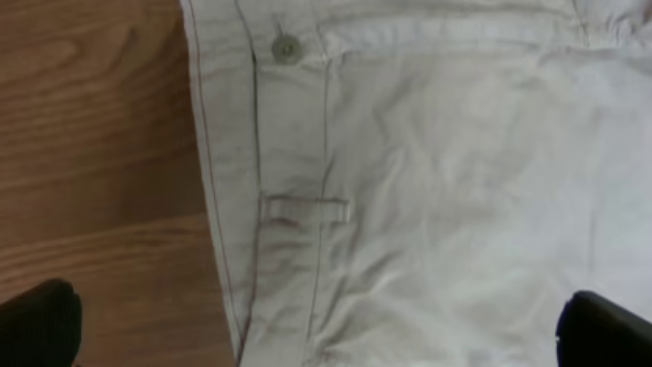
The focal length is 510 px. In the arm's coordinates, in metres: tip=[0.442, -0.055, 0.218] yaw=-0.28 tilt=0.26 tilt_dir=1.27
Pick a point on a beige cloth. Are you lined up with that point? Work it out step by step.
Beige cloth: at (513, 133)
Spot straight below the gripper: (320, 113)
Gap right in the image ≈ 0.122 m
Gap up in the image ≈ -0.012 m
Image right, in the arm's axes = (cos(yaw), sin(yaw)) = (cos(-0.28), sin(-0.28)) = (0.961, -0.276)
Image up, in the arm's axes = (-sin(yaw), cos(yaw)) = (0.276, 0.961)
Move = gap right × image right + gap up × image up = 0.122 × (0.961, -0.276) + (-0.012) × (0.276, 0.961) = (0.114, -0.045) m
Goal = tip + move = (0.442, -0.055) + (0.114, -0.045) = (0.556, -0.100) m
Distance to move = √(0.114² + (-0.045)²) = 0.123 m
Lined up (within 0.02 m)? 0.123 ≥ 0.02, so no
